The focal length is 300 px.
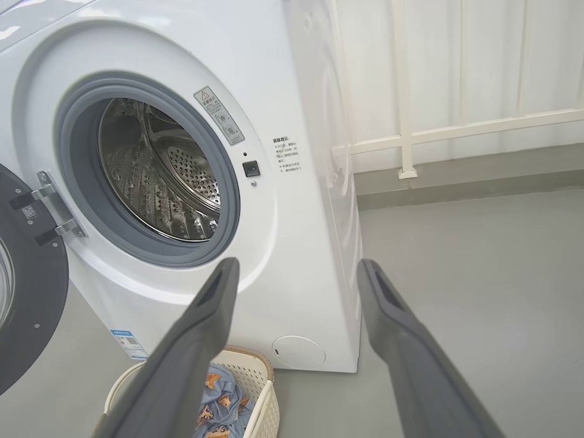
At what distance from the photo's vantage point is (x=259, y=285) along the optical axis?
511 mm

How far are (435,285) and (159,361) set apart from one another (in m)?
0.828

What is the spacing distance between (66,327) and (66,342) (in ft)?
0.265

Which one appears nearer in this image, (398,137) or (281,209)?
(281,209)

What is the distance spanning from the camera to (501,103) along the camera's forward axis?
1.021 meters

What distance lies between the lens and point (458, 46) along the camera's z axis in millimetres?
970

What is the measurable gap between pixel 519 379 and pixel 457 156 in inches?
36.64

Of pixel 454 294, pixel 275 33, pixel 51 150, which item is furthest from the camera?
pixel 454 294

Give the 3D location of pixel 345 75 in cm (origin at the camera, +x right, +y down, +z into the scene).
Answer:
(18.8, -51.0, 106.3)

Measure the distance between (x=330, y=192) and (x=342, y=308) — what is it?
0.634 ft

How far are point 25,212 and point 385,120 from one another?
1079mm

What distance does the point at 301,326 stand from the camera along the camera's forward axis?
54.0 centimetres

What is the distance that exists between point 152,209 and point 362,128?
83.3 cm

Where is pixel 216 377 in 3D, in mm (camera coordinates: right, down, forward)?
(-135, 284, 528)

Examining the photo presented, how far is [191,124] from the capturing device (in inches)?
15.85

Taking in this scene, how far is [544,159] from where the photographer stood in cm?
108.5

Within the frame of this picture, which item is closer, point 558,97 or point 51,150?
point 51,150

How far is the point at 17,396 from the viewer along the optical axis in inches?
29.06

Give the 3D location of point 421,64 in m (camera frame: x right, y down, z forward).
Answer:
(0.444, -0.531, 1.018)

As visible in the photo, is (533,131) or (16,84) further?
(533,131)

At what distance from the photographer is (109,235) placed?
55.3cm

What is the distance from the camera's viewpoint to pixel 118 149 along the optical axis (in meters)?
0.603

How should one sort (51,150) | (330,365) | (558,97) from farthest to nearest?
(558,97)
(330,365)
(51,150)
